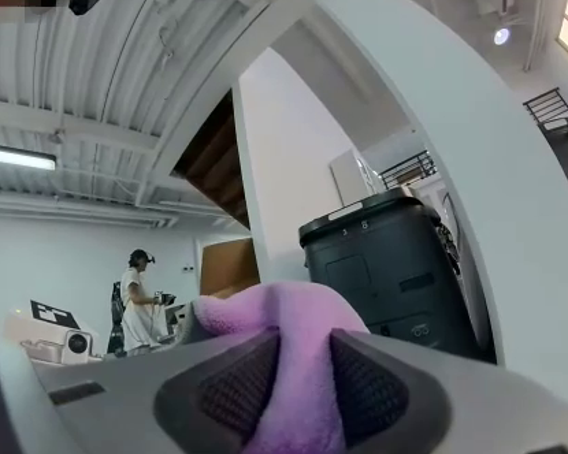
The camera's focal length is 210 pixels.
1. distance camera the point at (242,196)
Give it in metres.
The camera is 2.53 m from the point at (242,196).
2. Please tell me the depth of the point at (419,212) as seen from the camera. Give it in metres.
Around 0.62 m.
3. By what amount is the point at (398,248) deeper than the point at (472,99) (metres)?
0.35 m.
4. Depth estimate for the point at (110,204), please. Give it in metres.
Around 2.63 m.
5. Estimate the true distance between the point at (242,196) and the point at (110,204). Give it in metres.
Straight line: 2.10 m.
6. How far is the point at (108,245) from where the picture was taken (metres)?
The point at (108,245) sits about 2.64 m away.
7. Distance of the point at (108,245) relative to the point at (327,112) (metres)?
Roughly 3.80 m in a straight line.
